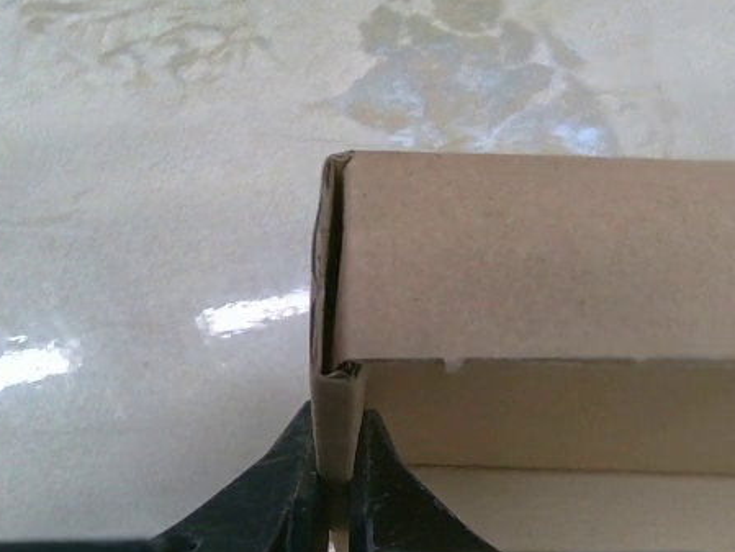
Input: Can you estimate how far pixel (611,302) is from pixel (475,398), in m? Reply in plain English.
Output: The vector from pixel (475,398) to pixel (611,302) has a length of 0.08 meters.
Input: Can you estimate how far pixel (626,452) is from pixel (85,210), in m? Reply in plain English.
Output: The vector from pixel (85,210) to pixel (626,452) has a length of 0.18 meters.
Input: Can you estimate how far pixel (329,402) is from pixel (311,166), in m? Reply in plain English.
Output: The vector from pixel (311,166) to pixel (329,402) has a length of 0.13 meters.
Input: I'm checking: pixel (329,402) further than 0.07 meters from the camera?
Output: yes
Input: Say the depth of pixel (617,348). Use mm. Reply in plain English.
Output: Pixel (617,348) lies at roughly 94 millimeters from the camera.
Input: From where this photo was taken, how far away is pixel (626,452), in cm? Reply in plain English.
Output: The distance between the lens and pixel (626,452) is 19 centimeters.
